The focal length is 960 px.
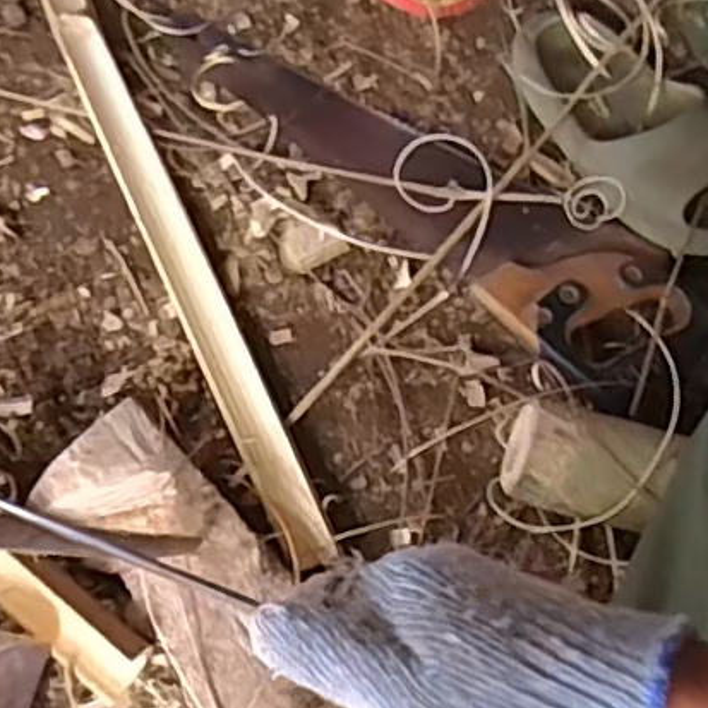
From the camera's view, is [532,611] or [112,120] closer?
[532,611]

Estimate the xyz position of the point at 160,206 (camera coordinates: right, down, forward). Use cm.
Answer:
(-15.0, -11.4, 73.5)

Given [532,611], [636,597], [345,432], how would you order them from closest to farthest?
[532,611], [636,597], [345,432]

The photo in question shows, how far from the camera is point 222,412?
27.65 inches

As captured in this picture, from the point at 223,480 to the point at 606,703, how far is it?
0.42 m

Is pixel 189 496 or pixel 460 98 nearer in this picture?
pixel 189 496

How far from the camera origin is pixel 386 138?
2.502ft

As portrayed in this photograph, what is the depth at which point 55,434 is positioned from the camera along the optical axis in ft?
2.33

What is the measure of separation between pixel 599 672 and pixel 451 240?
446mm

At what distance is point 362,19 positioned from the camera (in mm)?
798

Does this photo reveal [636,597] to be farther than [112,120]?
No

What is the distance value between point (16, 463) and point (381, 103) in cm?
39.9

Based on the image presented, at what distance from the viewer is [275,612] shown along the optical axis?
332 millimetres

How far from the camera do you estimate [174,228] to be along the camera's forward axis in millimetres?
734

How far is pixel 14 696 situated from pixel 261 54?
1.712ft

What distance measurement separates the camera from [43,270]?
2.430 ft

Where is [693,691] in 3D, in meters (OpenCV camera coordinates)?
(0.109, 0.108, 0.311)

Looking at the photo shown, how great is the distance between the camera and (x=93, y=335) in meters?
0.73

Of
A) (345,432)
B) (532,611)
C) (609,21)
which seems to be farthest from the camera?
(609,21)

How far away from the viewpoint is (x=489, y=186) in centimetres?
71.2

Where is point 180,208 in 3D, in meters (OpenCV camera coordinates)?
(-0.135, -0.113, 0.739)

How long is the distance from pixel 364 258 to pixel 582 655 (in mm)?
463

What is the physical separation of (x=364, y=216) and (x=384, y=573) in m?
0.45
